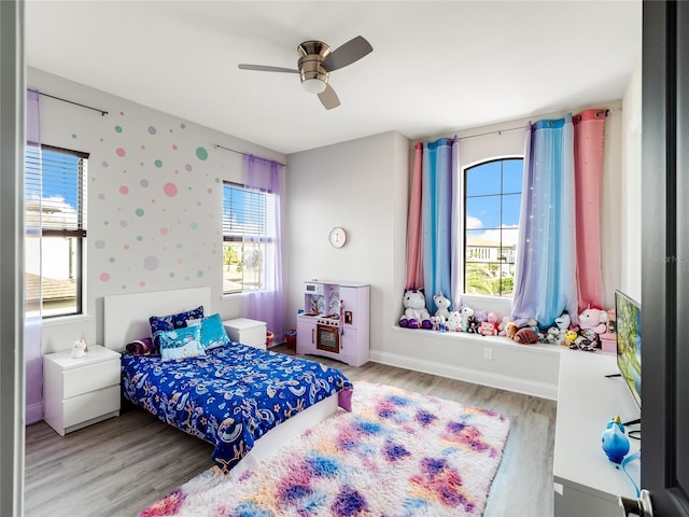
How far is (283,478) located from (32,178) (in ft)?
9.69

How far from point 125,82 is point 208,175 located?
4.18 feet

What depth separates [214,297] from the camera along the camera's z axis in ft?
13.9

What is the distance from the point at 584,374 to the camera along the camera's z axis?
2307 millimetres

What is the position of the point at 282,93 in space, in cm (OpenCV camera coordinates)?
(-57, -153, 319)

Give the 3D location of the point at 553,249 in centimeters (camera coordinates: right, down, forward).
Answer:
(217, -9, 357)

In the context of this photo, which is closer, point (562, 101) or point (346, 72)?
point (346, 72)

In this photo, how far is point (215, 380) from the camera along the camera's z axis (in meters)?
2.62

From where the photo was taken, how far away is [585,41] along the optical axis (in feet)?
7.80

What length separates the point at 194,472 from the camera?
2203mm

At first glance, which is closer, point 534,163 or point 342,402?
point 342,402

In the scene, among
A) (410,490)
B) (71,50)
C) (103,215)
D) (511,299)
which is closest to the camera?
(410,490)

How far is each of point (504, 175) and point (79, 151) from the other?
4406mm

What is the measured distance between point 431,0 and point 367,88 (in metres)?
1.13

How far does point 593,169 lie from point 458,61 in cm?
185

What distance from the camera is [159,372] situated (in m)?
2.78

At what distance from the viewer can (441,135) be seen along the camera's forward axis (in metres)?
4.36

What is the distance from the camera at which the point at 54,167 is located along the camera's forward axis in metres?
2.94

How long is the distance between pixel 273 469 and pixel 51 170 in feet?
9.86

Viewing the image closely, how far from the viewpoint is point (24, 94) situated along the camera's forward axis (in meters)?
0.56

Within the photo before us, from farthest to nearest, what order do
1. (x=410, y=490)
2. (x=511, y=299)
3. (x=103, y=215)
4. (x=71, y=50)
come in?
1. (x=511, y=299)
2. (x=103, y=215)
3. (x=71, y=50)
4. (x=410, y=490)

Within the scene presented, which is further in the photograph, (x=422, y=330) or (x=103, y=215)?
(x=422, y=330)

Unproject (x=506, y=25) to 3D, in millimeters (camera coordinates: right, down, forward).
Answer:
(1054, -1517, 2238)
